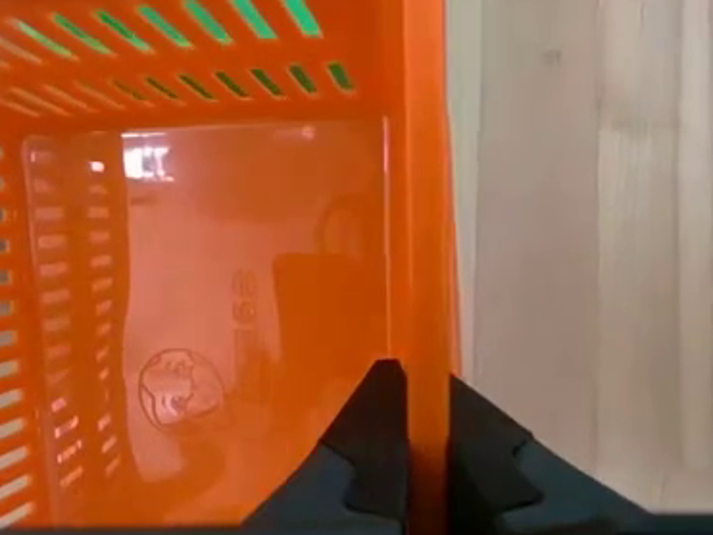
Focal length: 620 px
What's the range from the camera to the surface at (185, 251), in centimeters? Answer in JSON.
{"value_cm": 19.4}
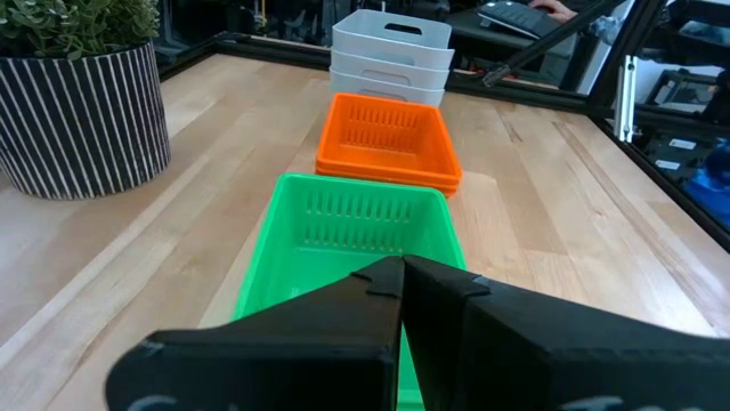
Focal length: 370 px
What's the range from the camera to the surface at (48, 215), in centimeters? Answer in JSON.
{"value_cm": 30.1}
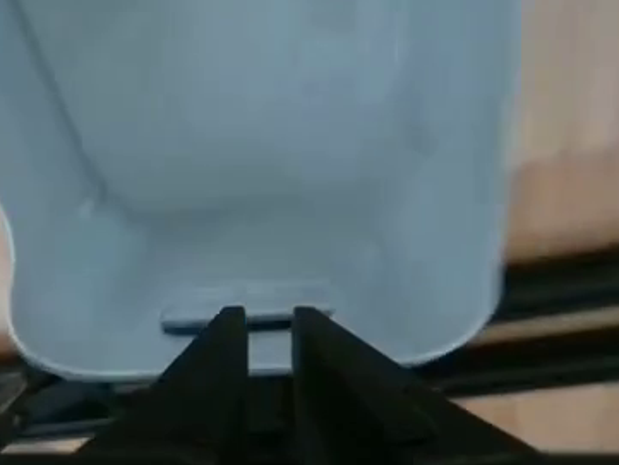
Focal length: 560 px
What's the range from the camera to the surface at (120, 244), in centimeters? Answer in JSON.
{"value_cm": 22.1}
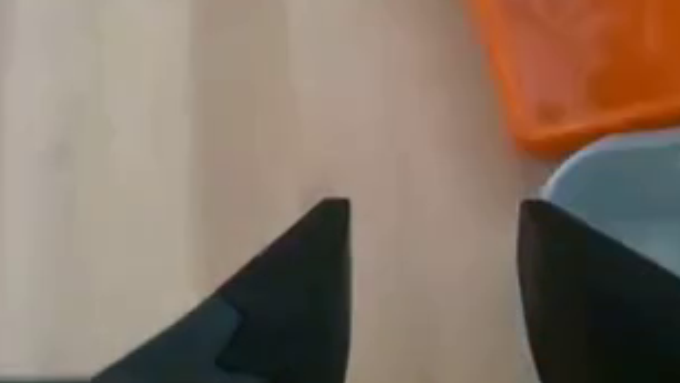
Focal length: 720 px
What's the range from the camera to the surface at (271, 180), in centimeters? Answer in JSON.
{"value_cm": 31.2}
